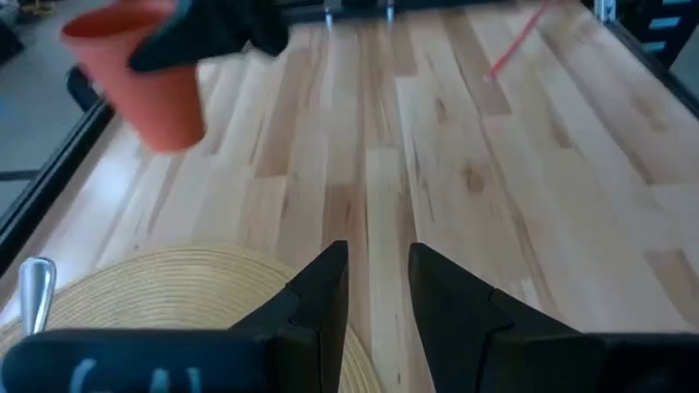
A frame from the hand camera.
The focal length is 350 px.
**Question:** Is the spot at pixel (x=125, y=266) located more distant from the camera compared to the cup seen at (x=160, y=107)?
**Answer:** yes

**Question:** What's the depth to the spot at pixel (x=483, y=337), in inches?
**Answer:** about 2.4 in

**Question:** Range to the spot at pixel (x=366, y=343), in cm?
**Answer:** about 26.9 cm

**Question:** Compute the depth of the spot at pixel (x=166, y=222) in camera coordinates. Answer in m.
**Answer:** about 0.370 m

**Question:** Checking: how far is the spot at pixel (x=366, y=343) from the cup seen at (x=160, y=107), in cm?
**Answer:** about 24.2 cm

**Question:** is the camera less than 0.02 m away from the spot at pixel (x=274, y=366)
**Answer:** no

